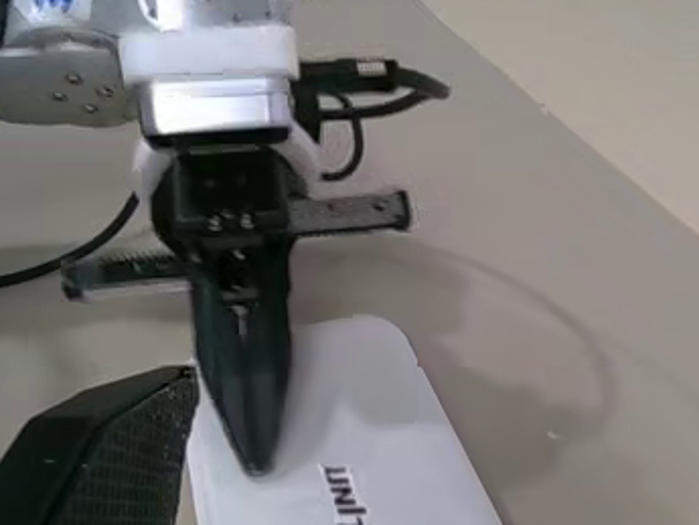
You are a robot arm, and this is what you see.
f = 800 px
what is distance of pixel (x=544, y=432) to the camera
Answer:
roughly 28.9 centimetres
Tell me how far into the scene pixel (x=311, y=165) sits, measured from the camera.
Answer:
roughly 29.2 centimetres
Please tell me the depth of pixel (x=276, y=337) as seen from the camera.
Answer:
roughly 27.7 centimetres
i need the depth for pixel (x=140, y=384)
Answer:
roughly 9.2 centimetres
